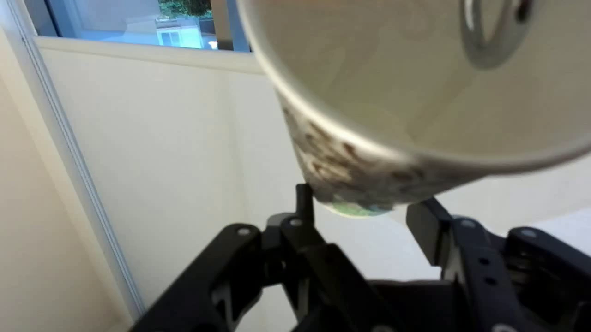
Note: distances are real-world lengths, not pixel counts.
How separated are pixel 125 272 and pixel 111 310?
30.0 centimetres

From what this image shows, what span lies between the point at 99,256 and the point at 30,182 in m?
0.40

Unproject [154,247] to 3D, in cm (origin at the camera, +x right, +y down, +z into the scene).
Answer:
(-52.9, 29.7, 125.0)

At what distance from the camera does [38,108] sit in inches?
45.11

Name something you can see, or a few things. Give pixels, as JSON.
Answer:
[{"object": "coffee cup", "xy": [379, 84]}]

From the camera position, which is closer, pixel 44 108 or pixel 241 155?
pixel 241 155

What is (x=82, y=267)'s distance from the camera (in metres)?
1.48

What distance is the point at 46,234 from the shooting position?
1332 millimetres

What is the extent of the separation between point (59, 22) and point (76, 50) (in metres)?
0.36

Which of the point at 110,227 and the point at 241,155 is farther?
the point at 110,227

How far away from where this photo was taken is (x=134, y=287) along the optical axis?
1541 mm

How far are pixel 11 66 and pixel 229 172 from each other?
34.71 inches

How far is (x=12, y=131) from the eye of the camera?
1184 millimetres

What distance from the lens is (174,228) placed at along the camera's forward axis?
3.632ft

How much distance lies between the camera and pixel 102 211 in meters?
1.37

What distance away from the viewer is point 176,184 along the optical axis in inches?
39.08

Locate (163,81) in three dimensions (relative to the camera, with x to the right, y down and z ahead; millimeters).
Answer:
(-334, -212, 839)

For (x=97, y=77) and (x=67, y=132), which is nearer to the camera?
(x=97, y=77)
